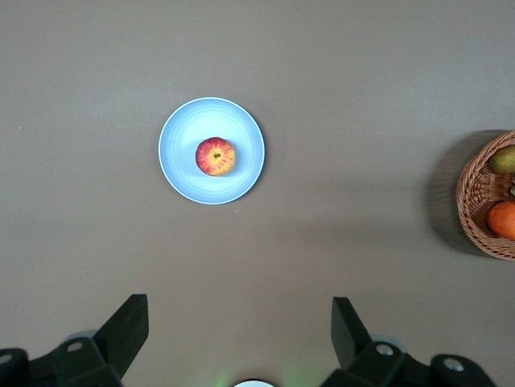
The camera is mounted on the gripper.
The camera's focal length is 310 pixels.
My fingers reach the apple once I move 0.07 m to the left, 0.10 m up and 0.39 m forward.
